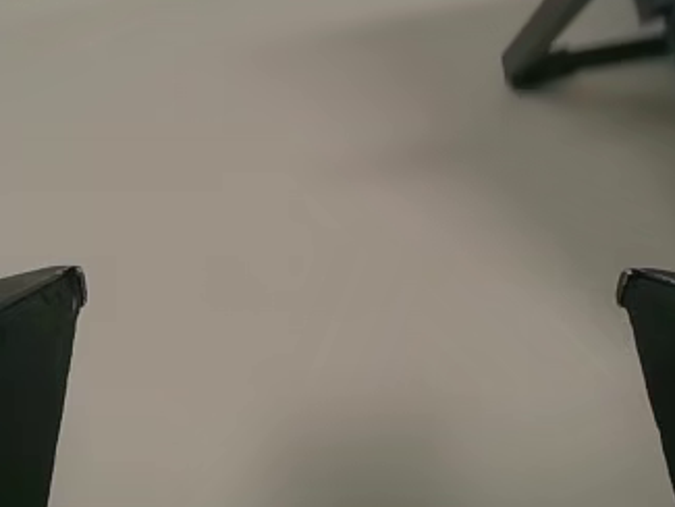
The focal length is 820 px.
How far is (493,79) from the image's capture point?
0.28m

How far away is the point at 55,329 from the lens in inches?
3.62

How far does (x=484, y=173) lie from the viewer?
0.808ft

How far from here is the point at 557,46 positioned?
0.833 ft

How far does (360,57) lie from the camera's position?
12.04 inches

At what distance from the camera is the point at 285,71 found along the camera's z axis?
31.0cm

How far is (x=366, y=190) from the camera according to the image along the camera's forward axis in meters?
0.25

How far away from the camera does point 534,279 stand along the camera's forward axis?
0.21 m

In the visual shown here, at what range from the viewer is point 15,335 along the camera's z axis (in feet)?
0.26

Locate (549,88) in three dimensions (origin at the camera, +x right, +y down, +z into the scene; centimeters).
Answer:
(6.8, -5.4, 26.8)
